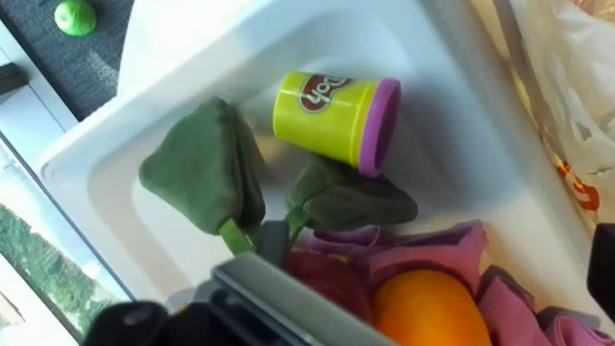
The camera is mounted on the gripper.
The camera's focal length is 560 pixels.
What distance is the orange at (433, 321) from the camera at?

The range from the camera to the orange at (433, 321) is 28.3 cm.

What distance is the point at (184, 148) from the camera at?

The range from the camera to the point at (184, 148) is 30.6 cm.

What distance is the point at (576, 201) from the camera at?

The range from the camera to the point at (576, 201) is 41.5 cm.

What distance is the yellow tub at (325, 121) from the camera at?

The range from the camera to the yellow tub at (325, 121) is 27.3 cm.

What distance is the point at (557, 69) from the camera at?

The range from the camera to the point at (557, 69) is 34.6 cm.

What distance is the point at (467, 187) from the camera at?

The range from the camera to the point at (467, 187) is 31.0 cm.

